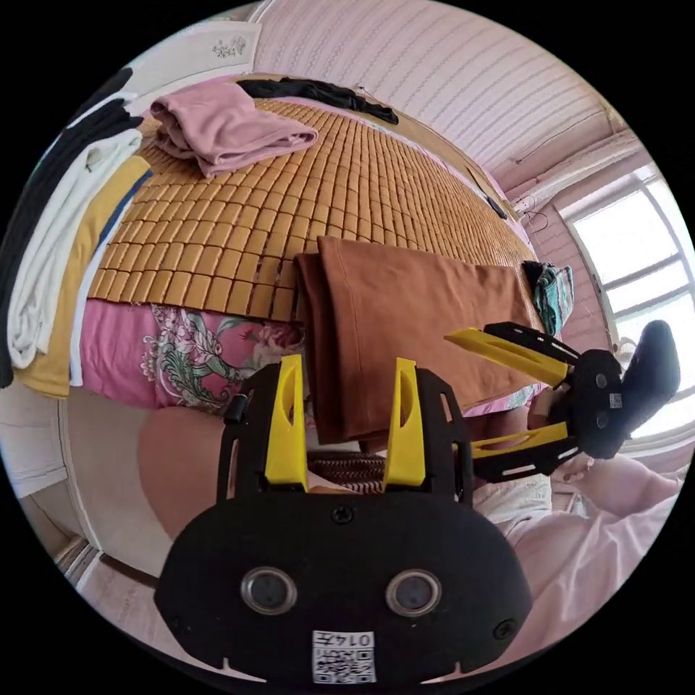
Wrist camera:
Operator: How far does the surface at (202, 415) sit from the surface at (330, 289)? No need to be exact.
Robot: approx 18 cm
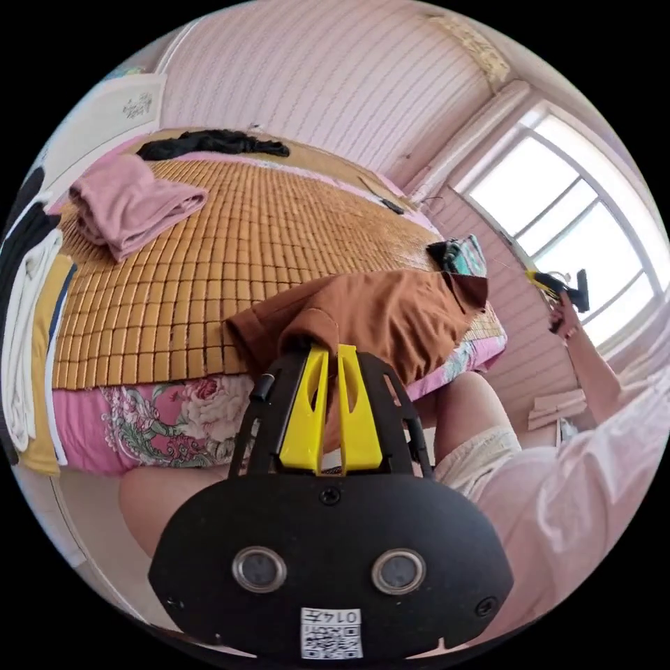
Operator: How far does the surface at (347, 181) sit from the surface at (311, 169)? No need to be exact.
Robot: approx 22 cm
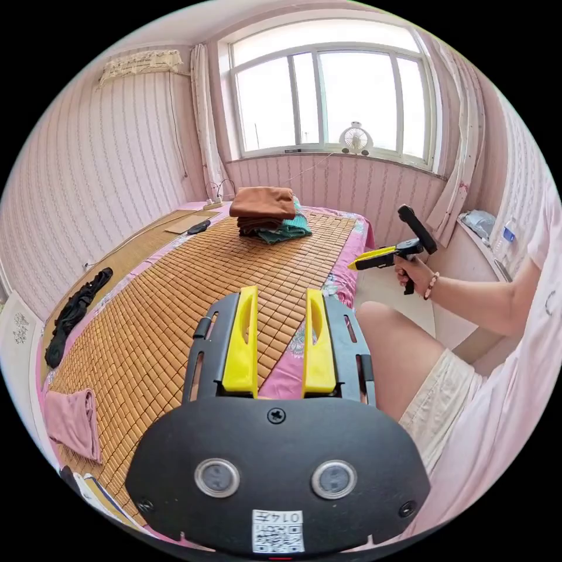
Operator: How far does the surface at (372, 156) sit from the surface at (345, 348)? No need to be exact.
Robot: approx 163 cm
